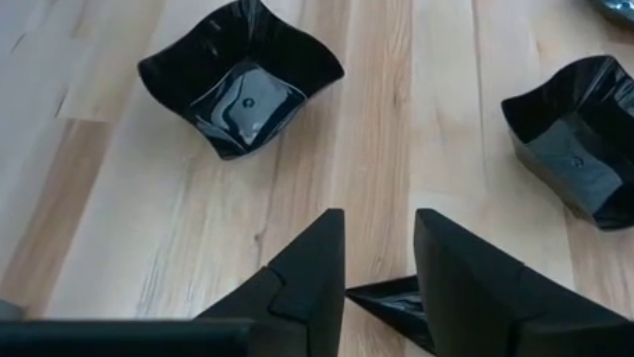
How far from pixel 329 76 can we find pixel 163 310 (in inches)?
5.78

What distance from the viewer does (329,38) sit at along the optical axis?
29.9cm

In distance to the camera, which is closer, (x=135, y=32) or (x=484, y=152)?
(x=484, y=152)

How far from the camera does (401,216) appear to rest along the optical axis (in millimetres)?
243

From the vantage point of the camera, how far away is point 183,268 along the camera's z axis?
232 mm

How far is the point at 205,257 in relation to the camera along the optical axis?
0.235 meters

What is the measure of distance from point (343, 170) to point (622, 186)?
0.519 feet

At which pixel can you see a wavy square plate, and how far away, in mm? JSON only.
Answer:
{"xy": [243, 95], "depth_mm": 274}

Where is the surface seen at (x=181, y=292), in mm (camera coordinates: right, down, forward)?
(-66, 55, 227)

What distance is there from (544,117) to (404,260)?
4.63 inches

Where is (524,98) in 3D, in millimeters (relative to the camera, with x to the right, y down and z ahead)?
(113, -44, 237)

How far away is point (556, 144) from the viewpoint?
10.12 inches

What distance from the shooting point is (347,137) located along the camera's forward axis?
0.264m

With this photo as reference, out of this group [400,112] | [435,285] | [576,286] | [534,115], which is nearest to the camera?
[435,285]

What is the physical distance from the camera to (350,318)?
220mm

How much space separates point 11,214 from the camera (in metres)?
0.247

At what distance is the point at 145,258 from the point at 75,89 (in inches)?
4.84

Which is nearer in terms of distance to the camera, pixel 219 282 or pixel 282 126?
pixel 219 282
